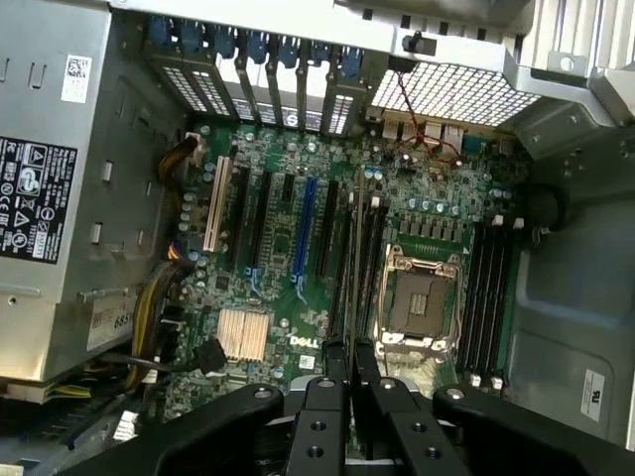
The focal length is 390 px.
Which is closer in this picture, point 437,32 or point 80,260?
point 80,260

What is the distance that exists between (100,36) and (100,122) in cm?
4.7

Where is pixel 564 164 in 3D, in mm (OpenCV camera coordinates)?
(204, -65, 320)

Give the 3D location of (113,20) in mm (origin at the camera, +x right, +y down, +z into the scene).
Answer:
(-115, -125, 218)

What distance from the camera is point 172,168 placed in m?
0.30

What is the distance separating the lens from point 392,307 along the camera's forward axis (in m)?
0.36

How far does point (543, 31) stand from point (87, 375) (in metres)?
0.53

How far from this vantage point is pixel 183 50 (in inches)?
9.91

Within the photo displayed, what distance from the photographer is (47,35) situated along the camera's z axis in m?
0.21

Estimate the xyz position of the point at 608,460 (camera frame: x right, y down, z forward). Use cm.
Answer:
(5.6, 4.2, 7.4)

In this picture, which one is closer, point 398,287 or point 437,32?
point 398,287

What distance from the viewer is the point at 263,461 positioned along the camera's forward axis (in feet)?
0.32

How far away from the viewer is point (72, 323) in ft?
0.75

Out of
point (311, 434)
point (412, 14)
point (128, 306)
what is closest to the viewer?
point (311, 434)

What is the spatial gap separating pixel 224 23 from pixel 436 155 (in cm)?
22.5

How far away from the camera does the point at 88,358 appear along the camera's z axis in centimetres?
25.3

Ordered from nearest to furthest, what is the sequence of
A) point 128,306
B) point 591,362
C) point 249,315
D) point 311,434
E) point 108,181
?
point 311,434 < point 108,181 < point 591,362 < point 128,306 < point 249,315

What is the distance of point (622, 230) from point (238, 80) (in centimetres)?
27.8

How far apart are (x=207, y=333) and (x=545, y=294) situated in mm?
299

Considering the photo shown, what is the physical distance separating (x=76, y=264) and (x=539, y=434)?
0.23 meters

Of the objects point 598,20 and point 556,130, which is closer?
point 556,130

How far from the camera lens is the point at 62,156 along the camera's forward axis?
8.30 inches

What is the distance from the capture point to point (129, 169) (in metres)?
0.26
